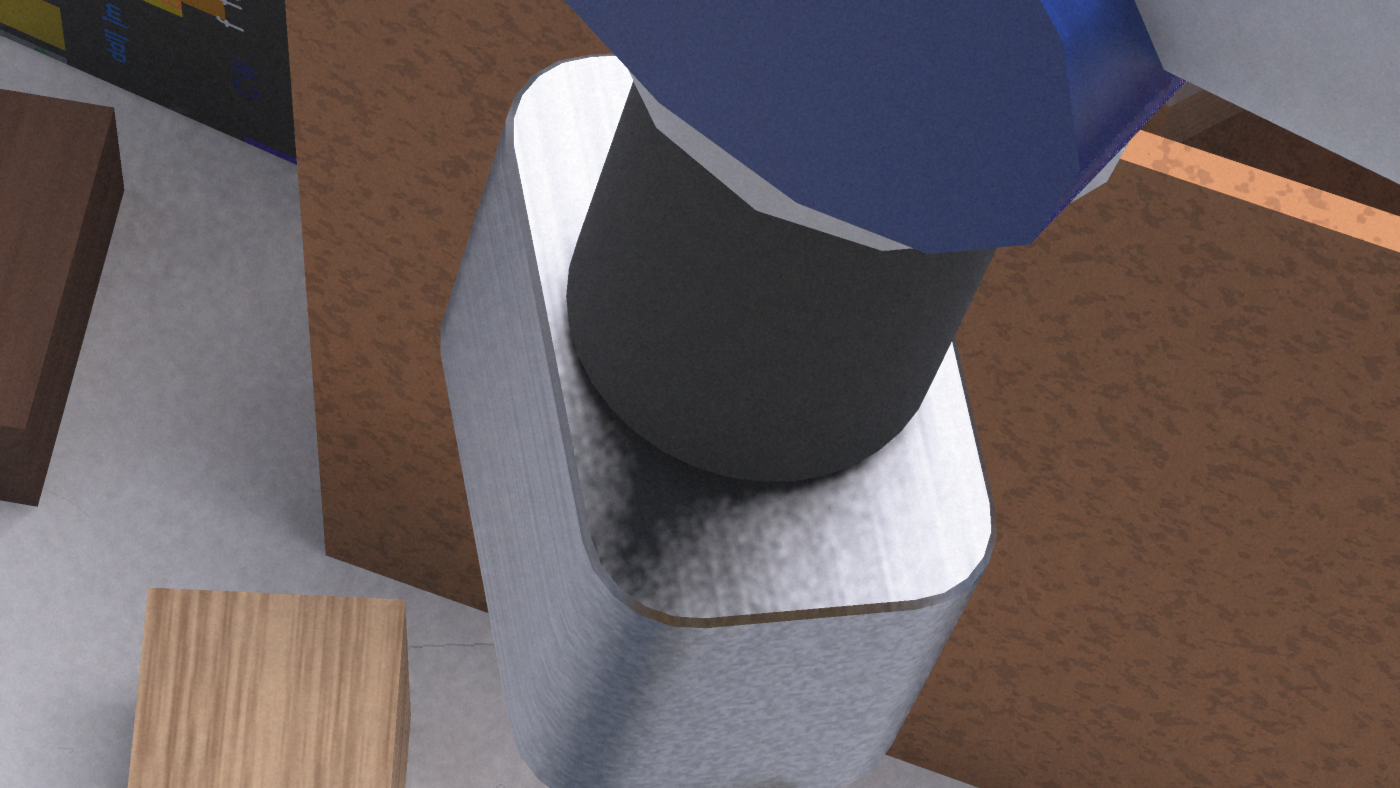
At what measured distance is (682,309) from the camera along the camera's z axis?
67.7cm

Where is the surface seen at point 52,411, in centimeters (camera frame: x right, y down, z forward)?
(-12.2, 0.3, 104.6)

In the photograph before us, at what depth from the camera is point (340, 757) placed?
0.97 metres

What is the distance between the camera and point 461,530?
1.01 meters

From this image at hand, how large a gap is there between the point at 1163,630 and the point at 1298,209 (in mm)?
138

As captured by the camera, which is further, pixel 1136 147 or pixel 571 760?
pixel 1136 147

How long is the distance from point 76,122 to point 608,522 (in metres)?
0.38

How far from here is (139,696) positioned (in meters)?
0.98

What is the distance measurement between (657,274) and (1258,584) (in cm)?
26.9

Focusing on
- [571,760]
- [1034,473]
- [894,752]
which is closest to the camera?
[571,760]

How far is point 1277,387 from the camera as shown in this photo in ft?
2.85

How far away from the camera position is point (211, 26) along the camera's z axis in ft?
3.47

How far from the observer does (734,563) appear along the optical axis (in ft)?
2.30

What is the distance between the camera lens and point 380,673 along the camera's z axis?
981mm

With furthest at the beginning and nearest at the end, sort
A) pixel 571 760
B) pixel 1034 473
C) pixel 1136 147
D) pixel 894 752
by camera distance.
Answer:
pixel 894 752 > pixel 1034 473 > pixel 1136 147 > pixel 571 760

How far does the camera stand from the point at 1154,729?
3.210 feet

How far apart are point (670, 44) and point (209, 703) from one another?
397mm

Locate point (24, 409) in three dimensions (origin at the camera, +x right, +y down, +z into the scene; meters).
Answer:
(-0.124, 0.003, 1.024)

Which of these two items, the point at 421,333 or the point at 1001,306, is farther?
the point at 421,333

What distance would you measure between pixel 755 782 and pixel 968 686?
0.25 metres

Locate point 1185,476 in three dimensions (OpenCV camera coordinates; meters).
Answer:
(0.079, 0.013, 0.902)

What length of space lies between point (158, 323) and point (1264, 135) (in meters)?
0.22
